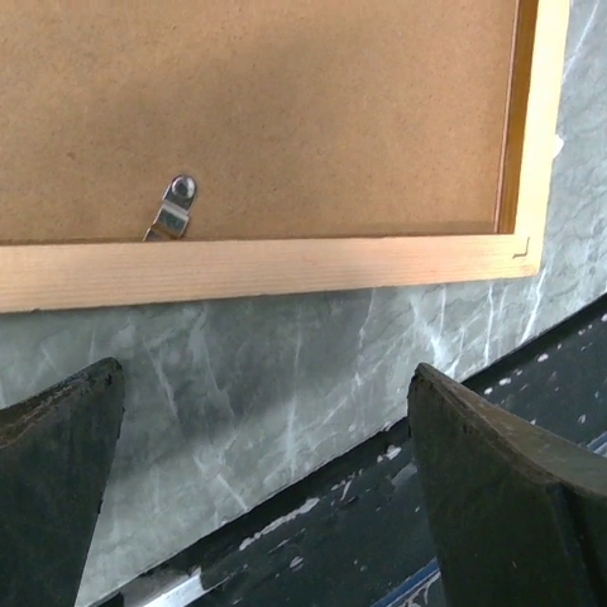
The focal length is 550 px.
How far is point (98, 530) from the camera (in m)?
0.16
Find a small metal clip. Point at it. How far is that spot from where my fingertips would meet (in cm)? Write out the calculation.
Where the fingertips would meet: pixel (264, 371), depth: about 14.9 cm
Small metal clip: pixel (175, 210), depth: about 13.8 cm
Ahead = object depth - fingertip depth = 13.8 - 14.9 = -1.1 cm
Right of the fingertips: about -2.2 cm
Down from the fingertips: about -4.2 cm
Total distance = sqrt(ahead^2 + right^2 + down^2) = sqrt((-1.1)^2 + (-2.2)^2 + (-4.2)^2) = 4.9 cm
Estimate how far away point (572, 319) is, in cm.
24.1
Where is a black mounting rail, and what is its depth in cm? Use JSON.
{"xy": [562, 419], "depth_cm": 24.4}
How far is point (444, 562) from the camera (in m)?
0.12
